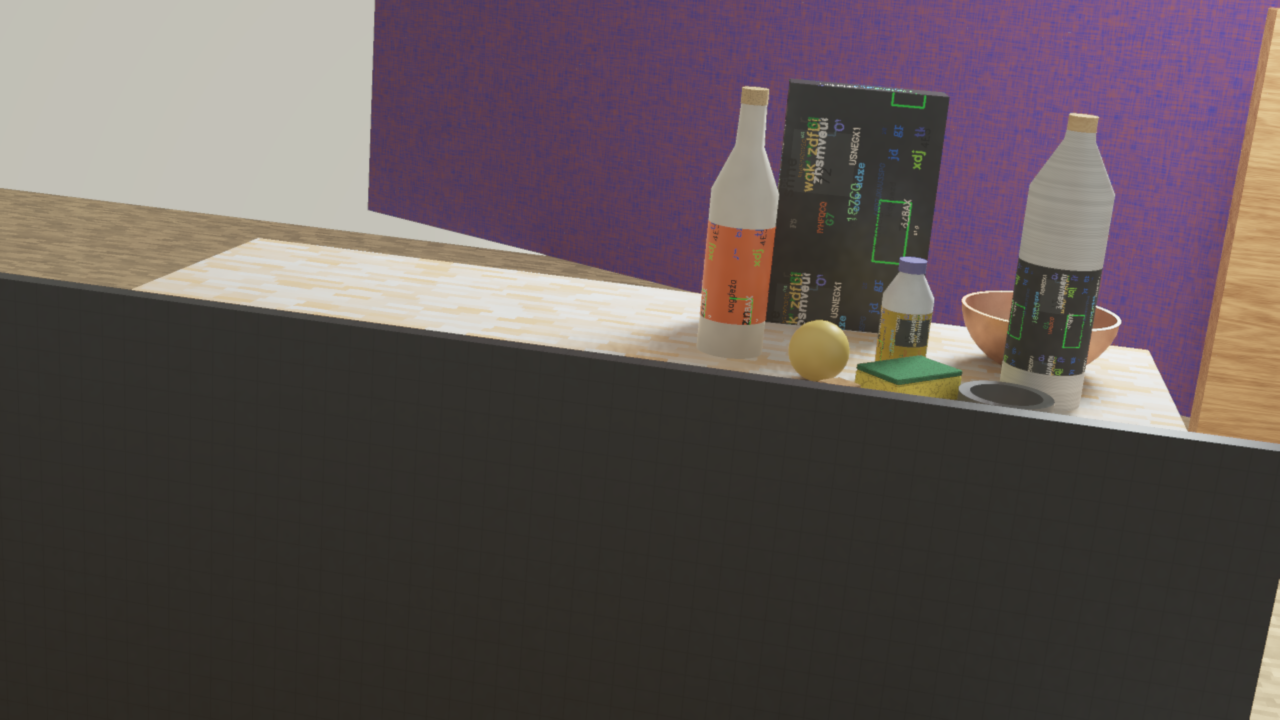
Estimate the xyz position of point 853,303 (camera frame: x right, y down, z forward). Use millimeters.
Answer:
(265, -70, 1893)

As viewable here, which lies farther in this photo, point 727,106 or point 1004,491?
point 727,106

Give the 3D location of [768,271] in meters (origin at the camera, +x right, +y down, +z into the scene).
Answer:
(0.146, -0.100, 1.726)

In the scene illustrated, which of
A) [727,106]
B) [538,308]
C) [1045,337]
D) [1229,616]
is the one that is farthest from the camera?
[727,106]

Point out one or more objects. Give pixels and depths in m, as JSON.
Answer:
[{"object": "box", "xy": [852, 198], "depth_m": 1.859}, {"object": "ball", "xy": [818, 350], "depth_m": 1.632}]

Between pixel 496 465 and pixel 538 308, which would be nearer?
pixel 496 465

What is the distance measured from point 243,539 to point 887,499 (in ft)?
1.90

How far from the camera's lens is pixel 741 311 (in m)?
1.72

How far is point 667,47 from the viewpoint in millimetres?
5972

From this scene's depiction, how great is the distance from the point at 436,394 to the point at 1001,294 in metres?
0.85

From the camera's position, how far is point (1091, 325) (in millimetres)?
1627

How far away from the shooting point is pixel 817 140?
1843 mm

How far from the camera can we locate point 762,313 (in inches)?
68.32

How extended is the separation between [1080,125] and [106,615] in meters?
1.08

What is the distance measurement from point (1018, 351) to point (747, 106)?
398 mm

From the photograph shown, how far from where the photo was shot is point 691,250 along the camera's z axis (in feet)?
19.90

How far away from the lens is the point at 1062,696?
1.26 meters

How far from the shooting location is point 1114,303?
5.04 metres
